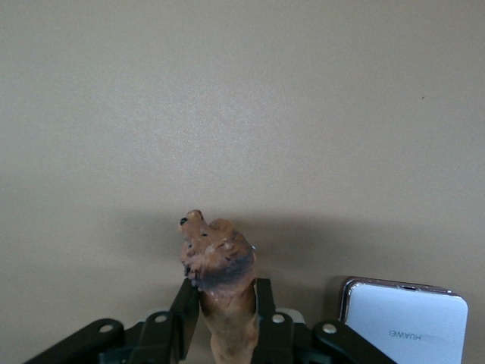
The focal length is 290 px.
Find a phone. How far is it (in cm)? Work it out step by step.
Location: (405, 324)
Edges: (345, 319), (465, 331)
Size in pixels = sqrt((465 - 345)^2 + (331 - 319)^2) = 121 px
Real size: about 7.8 cm
Distance from the camera = focal length * real size / size in pixels = 290 * 7.8 / 121 = 18.7 cm
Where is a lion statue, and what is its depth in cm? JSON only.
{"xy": [220, 258], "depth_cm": 12.8}
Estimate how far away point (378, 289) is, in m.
0.189
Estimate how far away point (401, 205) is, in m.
0.196
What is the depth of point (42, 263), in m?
0.197
